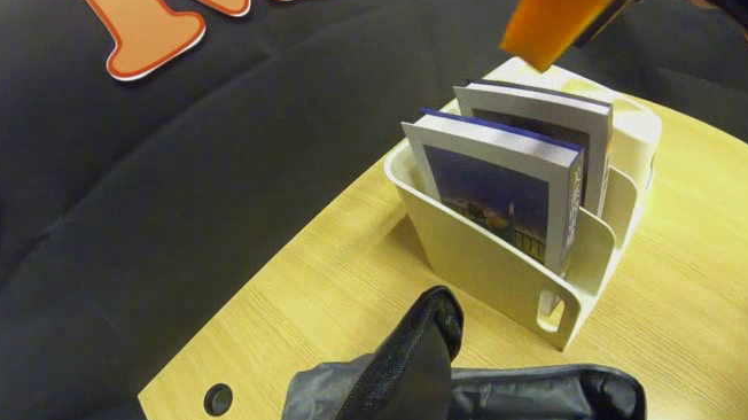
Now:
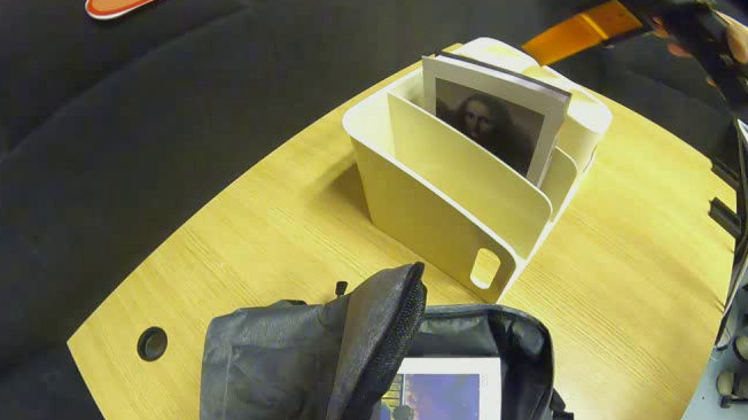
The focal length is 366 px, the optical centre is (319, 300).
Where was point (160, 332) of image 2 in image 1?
[225, 388]
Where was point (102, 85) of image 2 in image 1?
[142, 152]
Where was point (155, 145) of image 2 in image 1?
[206, 206]
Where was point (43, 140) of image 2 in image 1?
[92, 207]
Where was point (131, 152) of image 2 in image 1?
[183, 214]
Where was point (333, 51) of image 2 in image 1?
[370, 94]
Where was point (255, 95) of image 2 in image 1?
[300, 149]
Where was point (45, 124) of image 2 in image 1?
[92, 192]
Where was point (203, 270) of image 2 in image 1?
[268, 326]
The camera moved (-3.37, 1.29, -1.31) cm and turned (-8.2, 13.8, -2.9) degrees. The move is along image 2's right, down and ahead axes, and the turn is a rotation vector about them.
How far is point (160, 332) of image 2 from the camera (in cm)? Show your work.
Match in image 1: (225, 388)
Lens distortion: too large to triangulate
Depth by eye ≈ 51.3 cm
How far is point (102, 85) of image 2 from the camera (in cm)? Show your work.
Match in image 1: (142, 152)
Lens distortion: too large to triangulate
Depth by eye ≈ 28.1 cm
